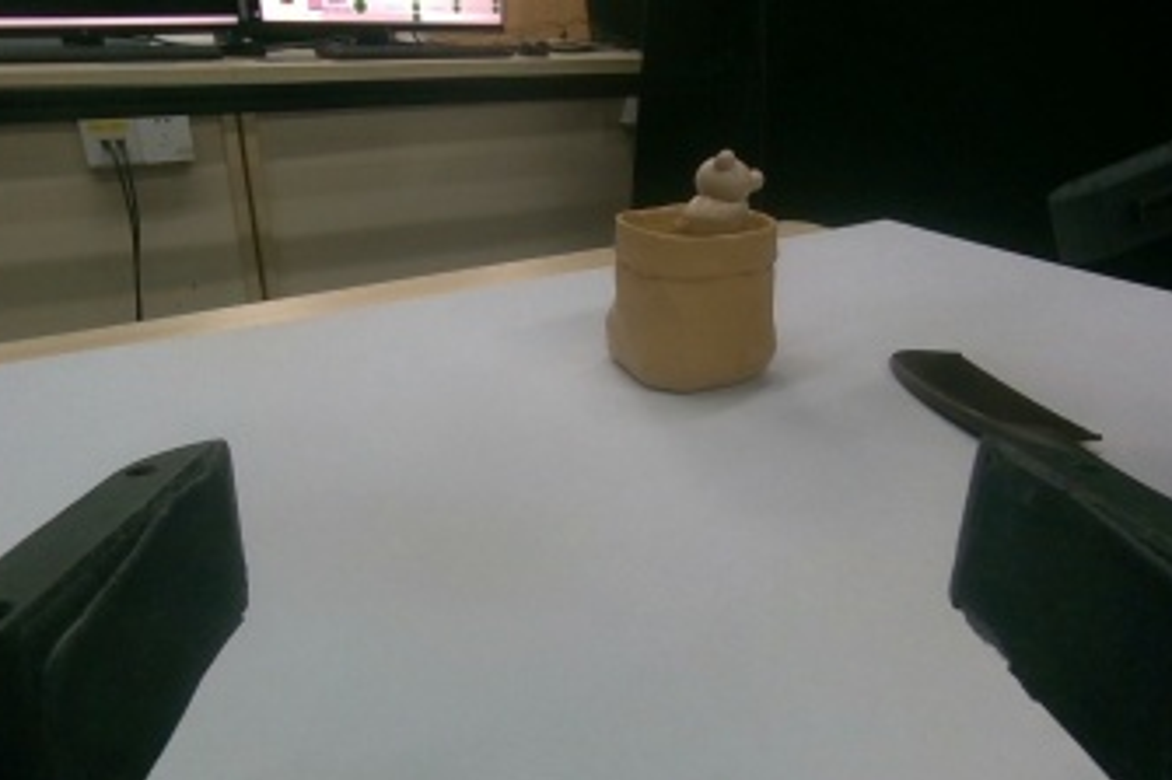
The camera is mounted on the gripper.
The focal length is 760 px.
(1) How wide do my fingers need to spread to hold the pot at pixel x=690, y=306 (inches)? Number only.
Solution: 2.9
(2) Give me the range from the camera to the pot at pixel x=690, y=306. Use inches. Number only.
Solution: 13.8
